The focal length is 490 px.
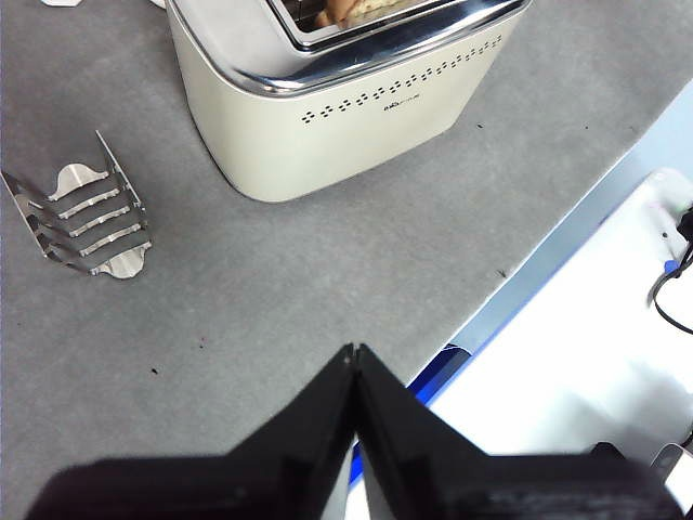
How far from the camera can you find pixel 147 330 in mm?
402

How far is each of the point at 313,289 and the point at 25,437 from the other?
0.242 meters

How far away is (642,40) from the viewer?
59.9cm

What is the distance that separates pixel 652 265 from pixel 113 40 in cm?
57.9

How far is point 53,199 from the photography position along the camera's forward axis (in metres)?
0.421

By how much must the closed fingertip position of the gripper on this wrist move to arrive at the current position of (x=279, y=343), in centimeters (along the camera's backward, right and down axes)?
(-29.3, -6.4, 4.1)

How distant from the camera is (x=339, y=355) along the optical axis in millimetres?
122

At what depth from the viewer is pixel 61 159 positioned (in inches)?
17.05

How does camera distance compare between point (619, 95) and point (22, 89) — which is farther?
point (619, 95)

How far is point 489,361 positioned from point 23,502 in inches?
14.98

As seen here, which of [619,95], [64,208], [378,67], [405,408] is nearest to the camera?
[405,408]

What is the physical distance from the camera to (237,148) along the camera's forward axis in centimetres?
36.4

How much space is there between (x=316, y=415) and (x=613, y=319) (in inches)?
18.32

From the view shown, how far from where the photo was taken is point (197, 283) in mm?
420

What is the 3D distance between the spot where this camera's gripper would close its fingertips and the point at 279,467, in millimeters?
68

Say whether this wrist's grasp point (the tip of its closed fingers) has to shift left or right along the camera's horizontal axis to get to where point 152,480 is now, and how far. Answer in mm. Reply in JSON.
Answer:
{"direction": "left", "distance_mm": 23}

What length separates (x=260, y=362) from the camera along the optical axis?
0.409 m

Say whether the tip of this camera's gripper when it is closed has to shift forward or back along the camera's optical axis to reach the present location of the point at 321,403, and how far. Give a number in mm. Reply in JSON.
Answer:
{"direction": "back", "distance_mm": 28}

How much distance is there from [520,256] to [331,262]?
186 mm

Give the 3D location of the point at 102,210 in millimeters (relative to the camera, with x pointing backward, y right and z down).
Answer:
(-427, -218, -43)

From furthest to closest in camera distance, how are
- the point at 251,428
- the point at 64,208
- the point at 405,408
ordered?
the point at 64,208 → the point at 251,428 → the point at 405,408

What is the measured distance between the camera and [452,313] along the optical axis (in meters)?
0.451

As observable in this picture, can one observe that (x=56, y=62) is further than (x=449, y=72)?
Yes

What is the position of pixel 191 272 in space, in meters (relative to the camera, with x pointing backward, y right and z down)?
(-0.422, -0.140, 0.010)

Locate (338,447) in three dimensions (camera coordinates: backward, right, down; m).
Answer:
(-0.096, -0.003, 0.037)

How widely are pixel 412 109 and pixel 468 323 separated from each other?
19.9cm

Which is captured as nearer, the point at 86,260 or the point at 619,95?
the point at 86,260
